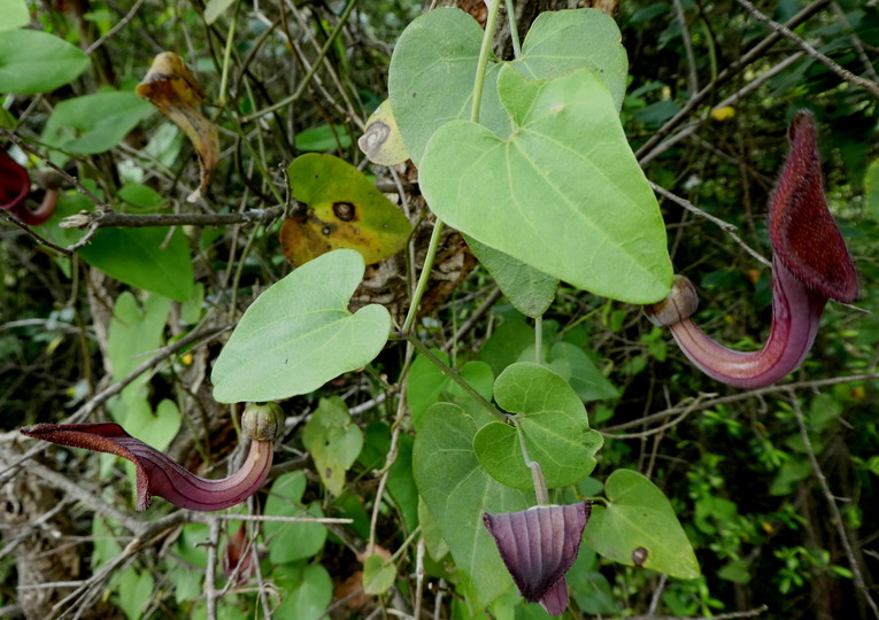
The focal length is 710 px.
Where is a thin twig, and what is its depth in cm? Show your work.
Position in the image: (169, 218)
Edge pixels: (61, 223), (282, 214)
Span in the image = sqrt((282 - 61)^2 + (223 - 214)^2) = 221 px
Real span: about 5.0 cm
Depth = focal length * real span / span in the image = 710 * 5.0 / 221 = 16.1 cm
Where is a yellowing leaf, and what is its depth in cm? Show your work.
Position in the image: (183, 109)
Edge pixels: (157, 55), (209, 181)
Span in the image = sqrt((209 - 157)^2 + (181 - 55)^2) = 136 px
Real span: about 3.7 cm
Depth = focal length * real span / span in the image = 710 * 3.7 / 136 = 19.3 cm
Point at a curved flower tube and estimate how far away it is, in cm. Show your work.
Position in the image: (792, 277)
Edge pixels: (725, 382), (812, 118)
Span in the image = sqrt((812 - 725)^2 + (382 - 118)^2) = 278 px
Real span: about 5.1 cm
Depth = focal length * real span / span in the image = 710 * 5.1 / 278 = 13.0 cm
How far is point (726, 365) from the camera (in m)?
0.142
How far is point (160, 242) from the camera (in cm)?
22.5
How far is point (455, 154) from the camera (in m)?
0.113
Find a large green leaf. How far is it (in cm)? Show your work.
Position in the image: (554, 188)
Edge pixels: (450, 122), (671, 273)
Span in the image = sqrt((671 - 450)^2 + (273 - 122)^2) = 268 px
Real span: about 4.1 cm
Depth = focal length * real span / span in the image = 710 * 4.1 / 268 = 10.9 cm
